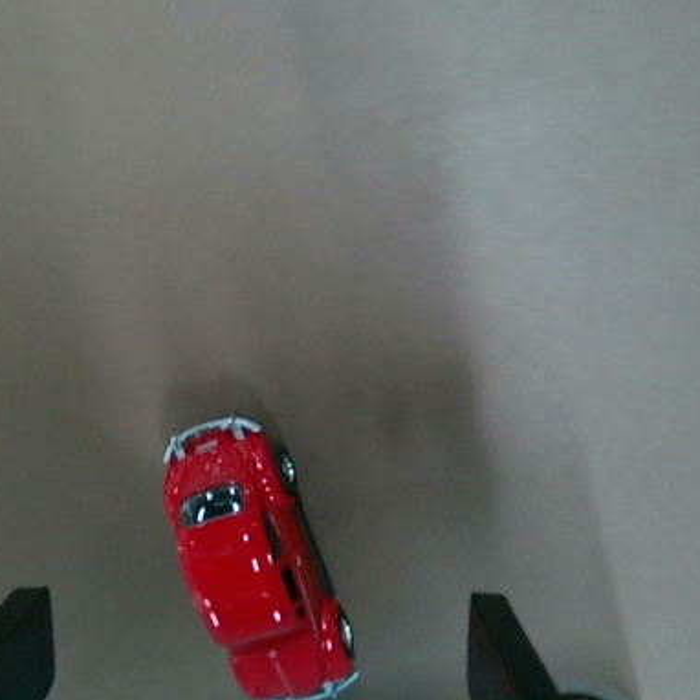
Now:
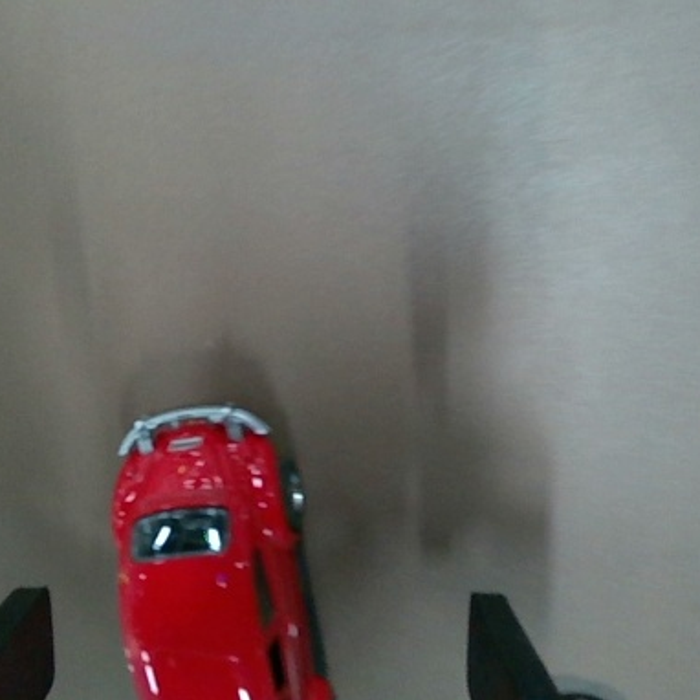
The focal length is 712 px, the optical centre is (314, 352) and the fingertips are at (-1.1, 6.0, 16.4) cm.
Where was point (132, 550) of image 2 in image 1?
[182, 523]
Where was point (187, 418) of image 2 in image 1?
[205, 429]
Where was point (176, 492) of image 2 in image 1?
[205, 481]
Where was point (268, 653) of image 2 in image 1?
[282, 576]
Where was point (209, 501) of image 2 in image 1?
[229, 482]
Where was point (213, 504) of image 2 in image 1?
[231, 483]
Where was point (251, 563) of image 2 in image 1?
[262, 520]
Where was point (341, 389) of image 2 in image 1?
[308, 388]
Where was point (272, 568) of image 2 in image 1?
[277, 522]
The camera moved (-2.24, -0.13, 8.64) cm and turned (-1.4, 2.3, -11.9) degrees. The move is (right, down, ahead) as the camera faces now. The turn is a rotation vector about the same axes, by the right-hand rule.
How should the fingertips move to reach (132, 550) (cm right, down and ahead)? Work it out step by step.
Same point in image 1: (182, 523)
Lens distortion: small
With the camera's turn undone = (182, 523) rotated by (1.4, -2.3, 11.9) degrees = (122, 472)
Disparity in y = 472 − 550 = -78 px
Pixels from centre = 472 − 352 = 120 px
Depth = (focal length × move down − pixels from centre × move ahead) ÷ disparity = (712 × (-0.13) − 120 × 8.64) ÷ (-78) = (-92.56 − 1036.8) ÷ (-78) = -1129.36 ÷ (-78) = 14.5 cm
Right of the camera = (x − centre x) × depth ÷ focal length = (132 − 314) × 14.5 ÷ 712 = -3.7 cm
Down from the camera = (y − centre y) × depth ÷ focal length = (550 − 352) × 14.5 ÷ 712 = 4.0 cm
From the fingertips = (right, down, depth) − fingertips = (-3.7, 4.0, 14.5) − (-1.1, 6.0, 16.4) = (-2.6, -2.0, -1.9) cm
Is that point where the fingertips would close? no
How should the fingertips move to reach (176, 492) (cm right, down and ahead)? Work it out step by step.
Same point in image 1: (205, 481)
Lens distortion: small
With the camera's turn undone = (205, 481) rotated by (1.4, -2.3, 11.9) degrees = (154, 436)
Disparity in y = 436 − 492 = -56 px
Pixels from centre = 436 − 352 = 84 px
Depth = (focal length × move down − pixels from centre × move ahead) ÷ disparity = (712 × (-0.13) − 84 × 8.64) ÷ (-56) = (-92.56 − 725.76) ÷ (-56) = -818.32 ÷ (-56) = 14.6 cm
Right of the camera = (x − centre x) × depth ÷ focal length = (176 − 314) × 14.6 ÷ 712 = -2.8 cm
Down from the camera = (y − centre y) × depth ÷ focal length = (492 − 352) × 14.6 ÷ 712 = 2.9 cm
From the fingertips = (right, down, depth) − fingertips = (-2.8, 2.9, 14.6) − (-1.1, 6.0, 16.4) = (-1.7, -3.1, -1.8) cm
Is that point where the fingertips would close? no
